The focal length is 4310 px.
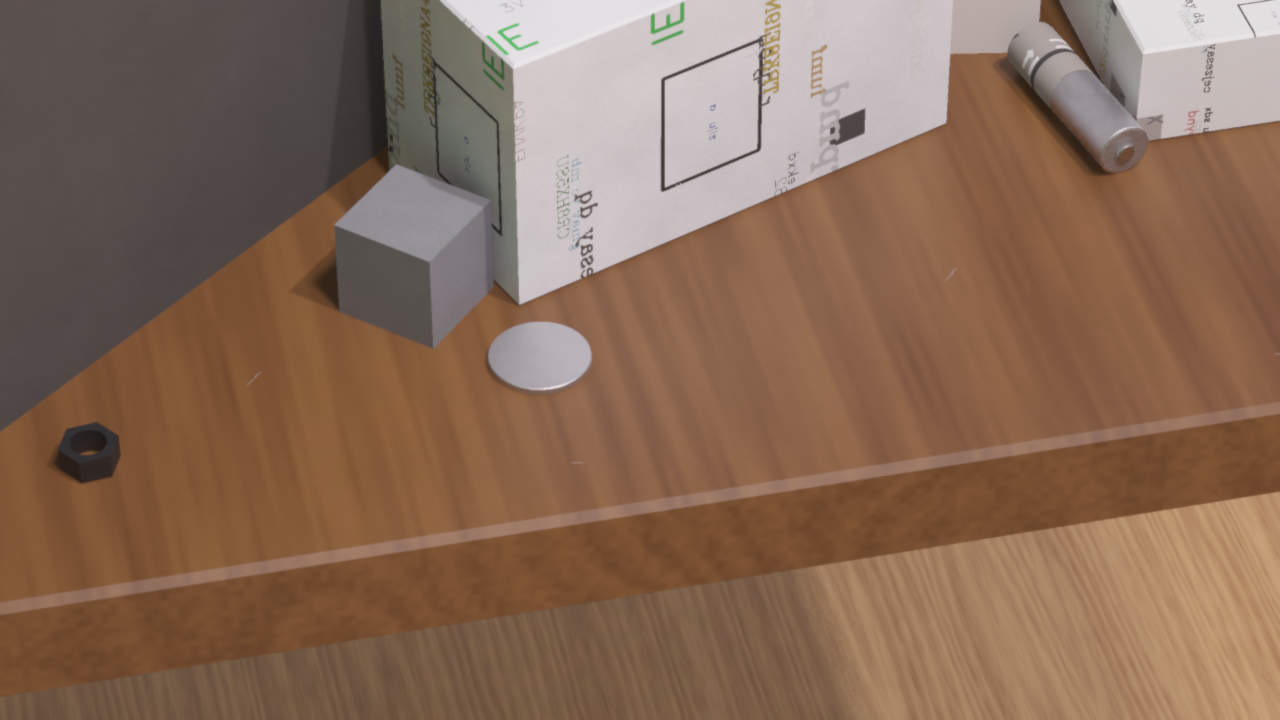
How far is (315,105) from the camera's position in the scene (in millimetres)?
1079

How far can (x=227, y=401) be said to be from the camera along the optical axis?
40.86 inches

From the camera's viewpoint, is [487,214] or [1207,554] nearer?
[487,214]

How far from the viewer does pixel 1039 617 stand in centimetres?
188.5

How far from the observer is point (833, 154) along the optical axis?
1.100 metres

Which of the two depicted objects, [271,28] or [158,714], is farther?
[158,714]

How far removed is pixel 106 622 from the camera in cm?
99.4

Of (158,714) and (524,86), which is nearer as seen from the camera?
(524,86)

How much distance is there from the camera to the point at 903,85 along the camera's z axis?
1101 mm

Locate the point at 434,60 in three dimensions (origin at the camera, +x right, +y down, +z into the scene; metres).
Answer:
(-0.050, -0.073, 1.053)

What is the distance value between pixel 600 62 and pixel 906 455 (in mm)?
119

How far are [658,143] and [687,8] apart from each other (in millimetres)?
38

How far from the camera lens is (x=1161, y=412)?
40.72 inches

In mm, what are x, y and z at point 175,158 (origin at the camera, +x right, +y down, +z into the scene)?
(-112, -49, 1041)

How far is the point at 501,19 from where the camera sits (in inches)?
40.54

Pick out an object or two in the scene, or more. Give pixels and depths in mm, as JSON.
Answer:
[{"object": "cube", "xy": [414, 256], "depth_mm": 1036}, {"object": "coin", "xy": [539, 358], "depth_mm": 1046}]

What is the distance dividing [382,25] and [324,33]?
0.015 meters

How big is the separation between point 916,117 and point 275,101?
168 mm
